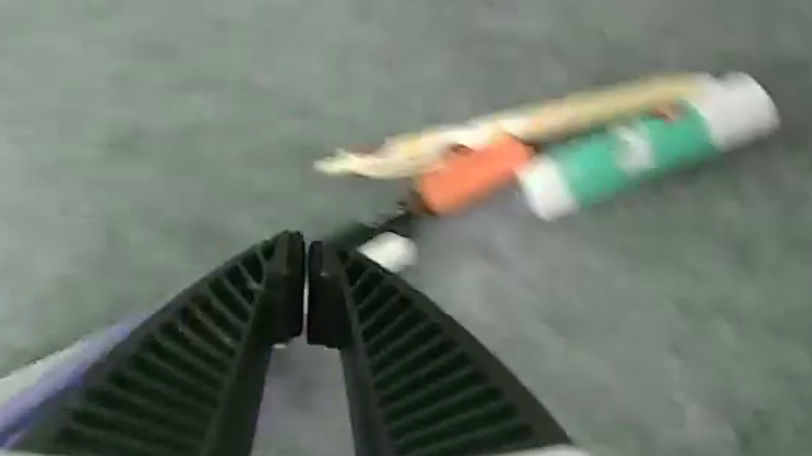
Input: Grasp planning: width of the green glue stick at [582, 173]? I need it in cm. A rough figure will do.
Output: 2 cm
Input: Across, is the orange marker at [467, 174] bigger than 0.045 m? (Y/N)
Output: N
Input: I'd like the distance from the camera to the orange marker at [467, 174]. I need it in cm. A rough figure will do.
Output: 26 cm
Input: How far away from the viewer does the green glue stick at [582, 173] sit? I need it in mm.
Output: 239 mm
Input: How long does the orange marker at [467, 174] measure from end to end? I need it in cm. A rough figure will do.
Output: 4 cm
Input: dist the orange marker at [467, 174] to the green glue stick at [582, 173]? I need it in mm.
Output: 42 mm
